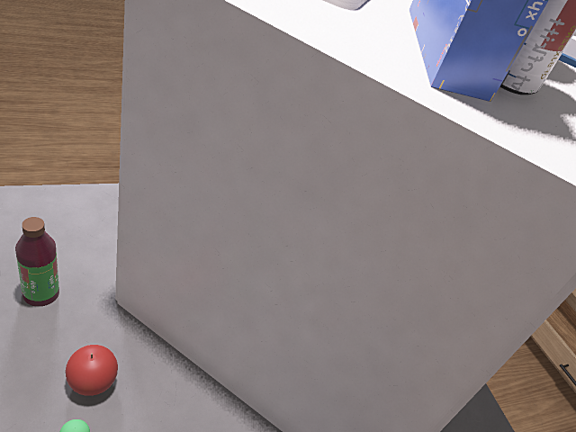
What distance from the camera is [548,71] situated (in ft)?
1.61

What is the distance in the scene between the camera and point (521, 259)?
465 mm

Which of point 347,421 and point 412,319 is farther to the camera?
point 347,421

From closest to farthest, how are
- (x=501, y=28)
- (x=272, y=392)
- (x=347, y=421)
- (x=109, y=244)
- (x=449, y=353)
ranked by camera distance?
(x=501, y=28), (x=449, y=353), (x=347, y=421), (x=272, y=392), (x=109, y=244)

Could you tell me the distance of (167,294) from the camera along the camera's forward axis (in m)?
0.82

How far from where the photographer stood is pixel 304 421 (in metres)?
0.78

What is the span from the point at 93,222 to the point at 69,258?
3.85 inches

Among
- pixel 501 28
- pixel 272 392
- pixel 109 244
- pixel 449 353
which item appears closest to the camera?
pixel 501 28

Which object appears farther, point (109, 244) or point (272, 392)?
point (109, 244)

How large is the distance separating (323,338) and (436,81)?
0.34m

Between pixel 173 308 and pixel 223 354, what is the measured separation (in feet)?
0.34

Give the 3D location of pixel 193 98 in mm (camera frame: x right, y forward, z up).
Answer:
(-103, 588, 128)

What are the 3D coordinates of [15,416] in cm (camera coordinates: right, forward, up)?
(-38.0, 75.4, -27.9)

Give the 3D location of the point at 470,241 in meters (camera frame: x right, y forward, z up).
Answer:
(0.163, 0.485, -0.023)

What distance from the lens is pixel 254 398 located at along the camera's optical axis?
32.52 inches

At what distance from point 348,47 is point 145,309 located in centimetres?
56.9

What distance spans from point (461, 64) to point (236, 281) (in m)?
0.39

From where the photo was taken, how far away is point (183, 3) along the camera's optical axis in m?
0.53

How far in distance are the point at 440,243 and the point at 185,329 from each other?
18.72 inches

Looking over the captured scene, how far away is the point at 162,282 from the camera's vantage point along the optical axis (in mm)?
808

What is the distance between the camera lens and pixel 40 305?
2.895 ft

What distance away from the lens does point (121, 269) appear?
0.86 m

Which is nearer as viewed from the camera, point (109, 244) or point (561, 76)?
point (561, 76)
